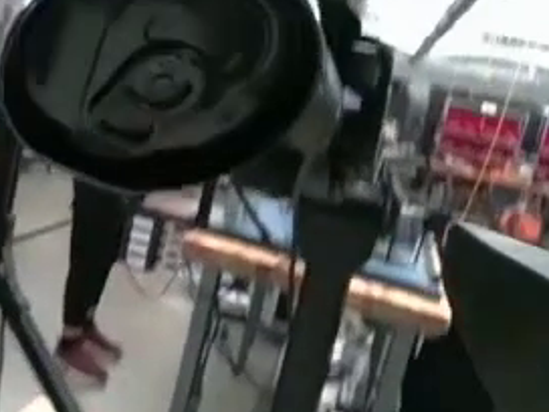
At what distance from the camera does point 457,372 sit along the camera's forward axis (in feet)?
11.56

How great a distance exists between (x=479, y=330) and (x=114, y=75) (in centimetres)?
6.9

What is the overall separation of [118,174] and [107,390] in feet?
9.88

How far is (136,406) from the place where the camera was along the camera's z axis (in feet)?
9.40

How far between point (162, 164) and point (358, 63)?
0.776 feet

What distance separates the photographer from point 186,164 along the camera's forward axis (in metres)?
0.12

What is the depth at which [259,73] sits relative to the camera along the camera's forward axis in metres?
0.12

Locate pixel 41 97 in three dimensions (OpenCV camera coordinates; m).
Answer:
(-0.040, -0.018, 0.105)

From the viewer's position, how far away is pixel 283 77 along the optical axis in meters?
0.12

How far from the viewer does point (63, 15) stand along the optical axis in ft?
0.31

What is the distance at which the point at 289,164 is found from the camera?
316mm

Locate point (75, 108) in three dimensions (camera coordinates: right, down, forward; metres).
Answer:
(-0.035, -0.017, 0.109)

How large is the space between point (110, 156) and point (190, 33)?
2.8cm

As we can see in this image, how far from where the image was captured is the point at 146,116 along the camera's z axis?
0.12 meters

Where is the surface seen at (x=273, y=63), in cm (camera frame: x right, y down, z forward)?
(0.0, -2.5, 11.4)

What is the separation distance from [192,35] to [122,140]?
0.02 m

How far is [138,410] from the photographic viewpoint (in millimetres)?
2839
